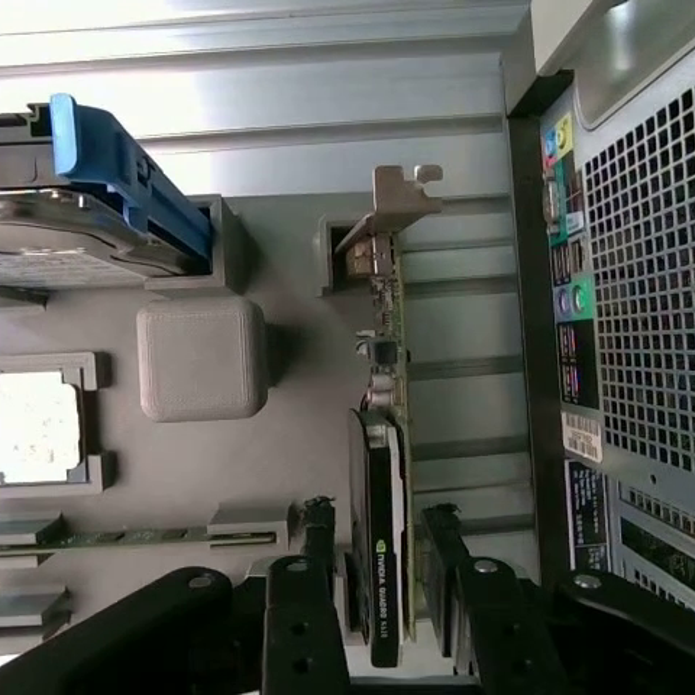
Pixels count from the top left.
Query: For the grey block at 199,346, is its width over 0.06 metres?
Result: Nope.
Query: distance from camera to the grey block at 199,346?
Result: It's roughly 132 millimetres from the lens.
